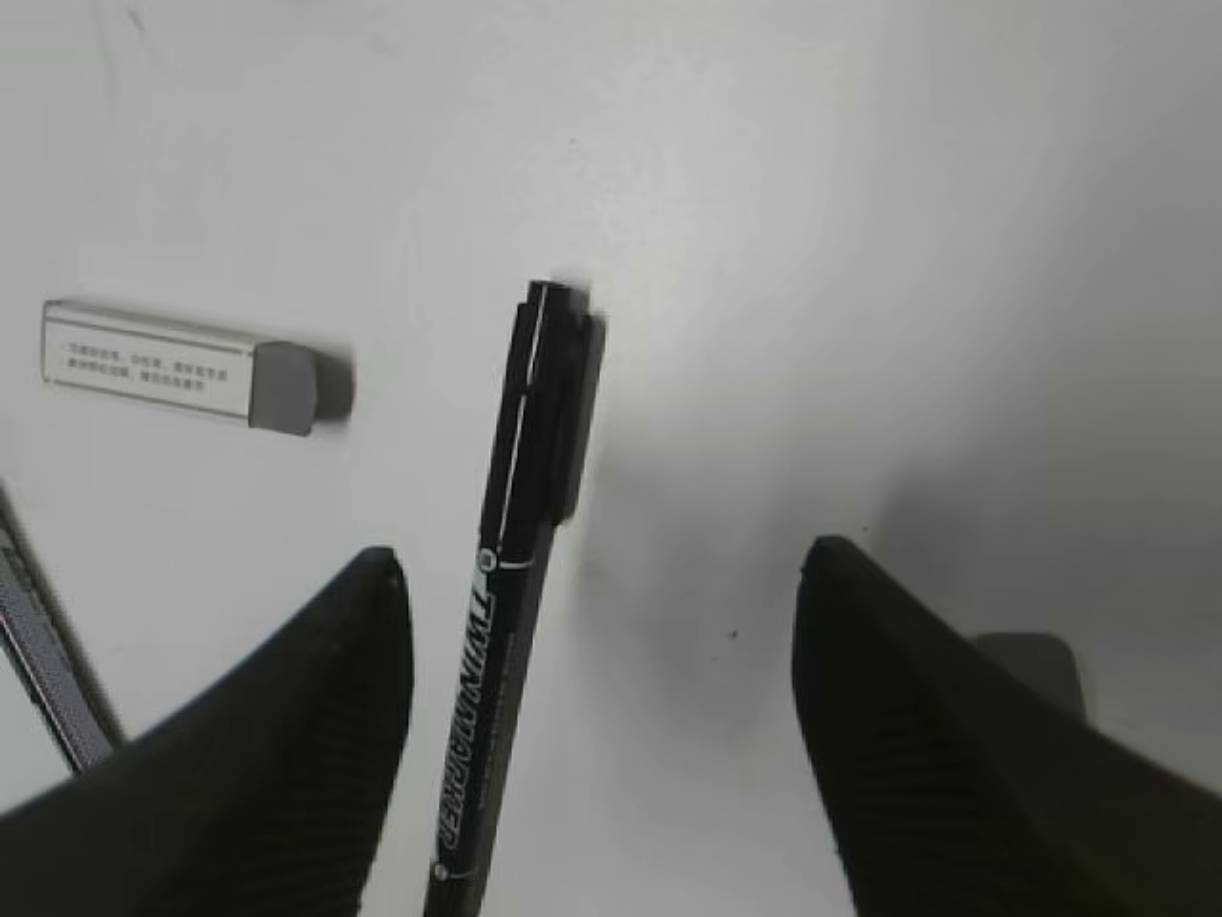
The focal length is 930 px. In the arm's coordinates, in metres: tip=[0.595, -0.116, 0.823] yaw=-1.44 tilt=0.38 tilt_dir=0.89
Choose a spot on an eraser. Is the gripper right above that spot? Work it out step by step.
Eraser: at (182, 362)
Spot straight below the gripper: (666, 533)
Offset right in the image ≈ -0.085 m
Offset up in the image ≈ 0.029 m
Image right, in the arm's axes = (cos(yaw), sin(yaw)) = (cos(-1.44), sin(-1.44)) = (0.130, -0.991)
Image up, in the arm's axes = (-sin(yaw), cos(yaw)) = (0.991, 0.130)
Move = offset right * image right + offset up * image up = -0.085 * (0.130, -0.991) + 0.029 * (0.991, 0.130) = (0.018, 0.088) m
New position = tip + move = (0.595, -0.116) + (0.018, 0.088) = (0.613, -0.028) m
Distance to move = sqrt(0.018^2 + 0.088^2) = 0.090 m
Lined up (within 0.02 m)? 0.090 >= 0.02, so no
